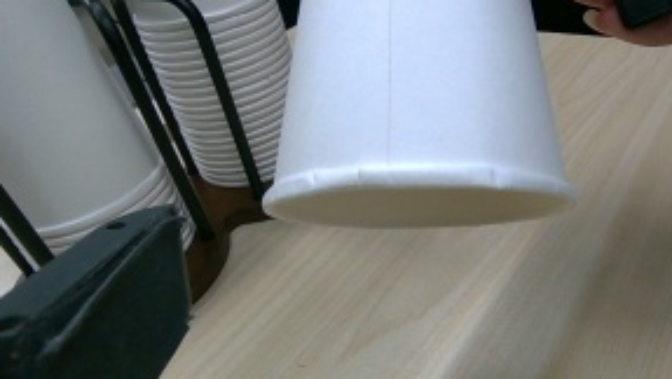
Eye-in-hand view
Say how far the surface at [312, 377] is from the surface at [535, 99].
Roughly 143 millimetres

How far is the surface at [535, 99] from me, looking through this camera?
Roughly 107 millimetres

The surface at [312, 377] is less than 500 millimetres from camera, true?
Yep

